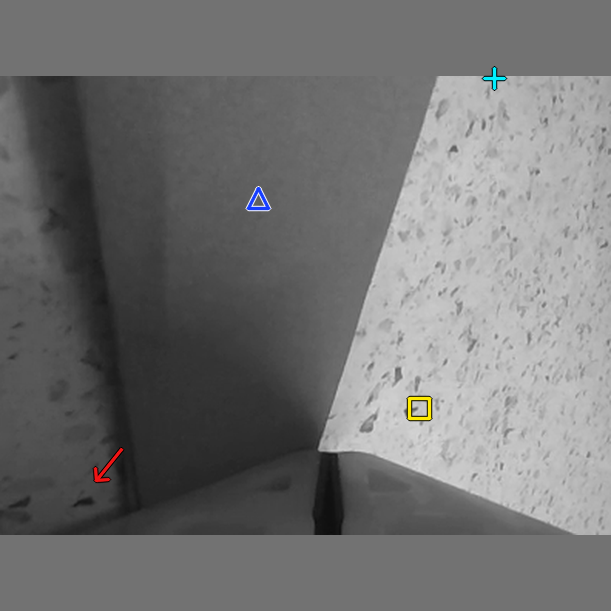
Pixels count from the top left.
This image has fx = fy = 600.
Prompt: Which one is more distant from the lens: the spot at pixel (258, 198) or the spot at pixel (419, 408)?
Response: The spot at pixel (419, 408), I'd say.

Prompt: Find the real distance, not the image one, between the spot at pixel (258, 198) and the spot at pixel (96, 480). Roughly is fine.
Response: ~38 millimeters

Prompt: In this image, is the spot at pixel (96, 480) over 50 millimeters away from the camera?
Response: Yes

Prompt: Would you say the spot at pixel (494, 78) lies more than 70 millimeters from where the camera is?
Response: Yes

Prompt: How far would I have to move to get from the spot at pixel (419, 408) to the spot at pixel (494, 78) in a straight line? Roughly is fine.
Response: I'd say 63 millimeters.

